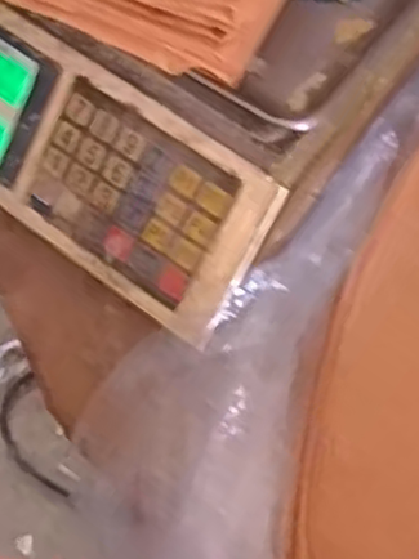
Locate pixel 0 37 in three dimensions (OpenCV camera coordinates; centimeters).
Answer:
(-11.1, -12.9, 45.4)

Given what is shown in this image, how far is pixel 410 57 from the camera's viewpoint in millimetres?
437

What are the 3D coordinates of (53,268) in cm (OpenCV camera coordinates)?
(-9.4, -0.7, 51.3)

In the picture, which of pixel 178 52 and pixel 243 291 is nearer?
pixel 178 52

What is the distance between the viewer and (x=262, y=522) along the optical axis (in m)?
0.411

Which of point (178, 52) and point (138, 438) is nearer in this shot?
point (178, 52)

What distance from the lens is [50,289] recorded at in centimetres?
51.5

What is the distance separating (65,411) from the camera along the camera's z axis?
0.510 metres

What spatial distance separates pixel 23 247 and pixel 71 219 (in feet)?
0.269

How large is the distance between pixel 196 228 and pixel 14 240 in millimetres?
154

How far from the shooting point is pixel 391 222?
46.7cm

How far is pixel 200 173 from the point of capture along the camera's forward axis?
0.410 metres

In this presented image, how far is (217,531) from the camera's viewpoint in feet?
1.348

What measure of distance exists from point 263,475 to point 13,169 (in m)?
0.209

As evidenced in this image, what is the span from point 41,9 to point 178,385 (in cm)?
19.4

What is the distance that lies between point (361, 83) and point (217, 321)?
135 mm

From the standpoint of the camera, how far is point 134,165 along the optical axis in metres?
0.427

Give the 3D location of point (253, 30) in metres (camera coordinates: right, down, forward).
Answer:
(0.020, -0.112, 0.381)

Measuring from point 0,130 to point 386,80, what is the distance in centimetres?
20.7

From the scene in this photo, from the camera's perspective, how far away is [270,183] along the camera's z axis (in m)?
0.397
